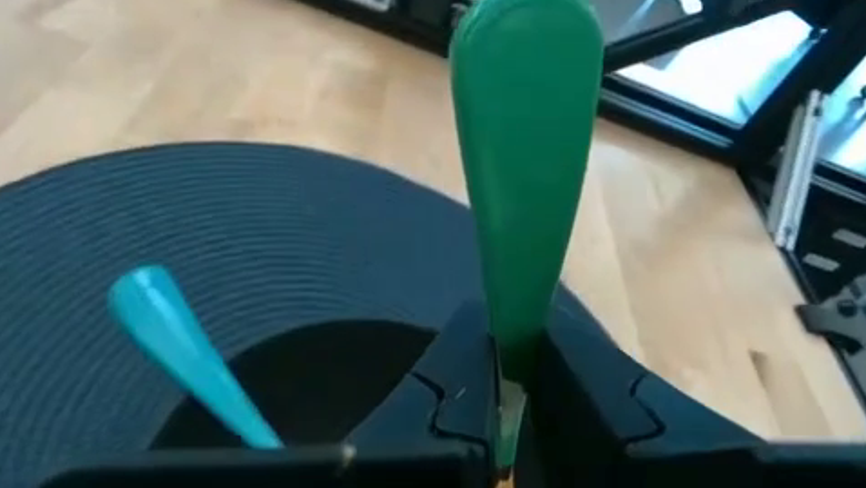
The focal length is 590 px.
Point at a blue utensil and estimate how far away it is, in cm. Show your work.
Position in the image: (156, 318)
Opposite edges: (128, 274), (230, 428)
Apparent span = √((230 − 128)² + (428 − 274)²) = 185 px
Real span ≈ 5.1 cm
Depth = focal length × real span ÷ apparent span = 590 × 5.1 ÷ 185 = 16.3 cm
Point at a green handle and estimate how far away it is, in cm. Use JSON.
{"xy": [526, 40], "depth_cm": 6.3}
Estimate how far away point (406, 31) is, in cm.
51.9
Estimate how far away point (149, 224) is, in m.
0.285
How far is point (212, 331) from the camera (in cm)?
26.0
